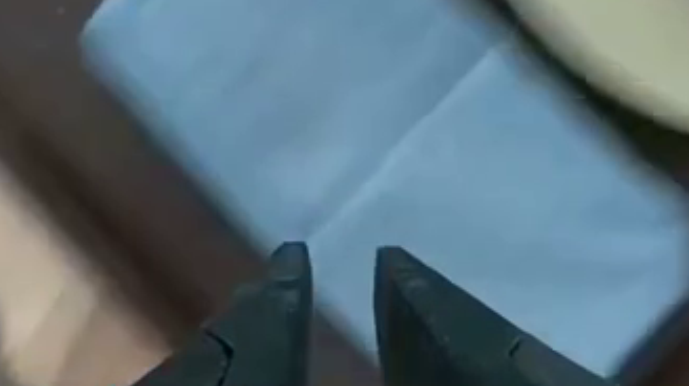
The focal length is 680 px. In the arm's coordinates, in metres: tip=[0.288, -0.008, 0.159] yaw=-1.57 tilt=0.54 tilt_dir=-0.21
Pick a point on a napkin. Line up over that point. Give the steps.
Napkin: pixel (389, 114)
Going straight down, the gripper lands at: (266, 283)
Error right in the picture ≈ 0.047 m
Error up in the picture ≈ 0.066 m
Picture right, in the arm's axes = (cos(yaw), sin(yaw)) = (cos(-1.57), sin(-1.57)) = (0.001, -1.000)
Picture up, in the arm's axes = (-sin(yaw), cos(yaw)) = (1.000, 0.001)
Move = error right * picture right + error up * picture up = 0.047 * (0.001, -1.000) + 0.066 * (1.000, 0.001) = (0.066, -0.047) m
New position = tip + move = (0.288, -0.008) + (0.066, -0.047) = (0.354, -0.055) m
Length of the move = sqrt(0.066^2 + (-0.047)^2) = 0.081 m
Lined up already (within 0.02 m)? 0.081 >= 0.02, so no
